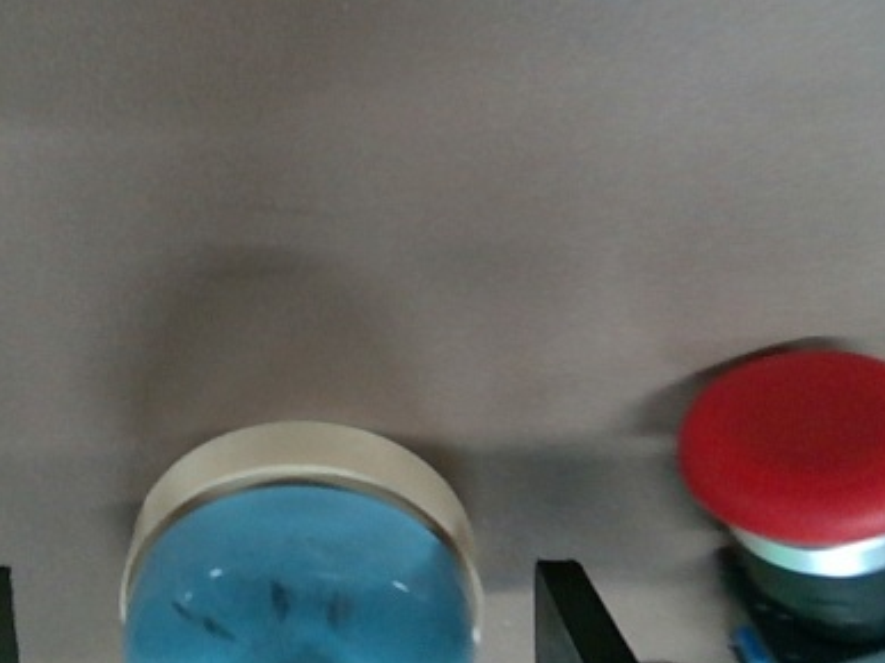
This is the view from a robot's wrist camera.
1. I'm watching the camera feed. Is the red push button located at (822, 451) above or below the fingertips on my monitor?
Above
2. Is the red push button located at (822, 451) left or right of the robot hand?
Right
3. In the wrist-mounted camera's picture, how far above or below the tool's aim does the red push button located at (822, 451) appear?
Up: 36 mm
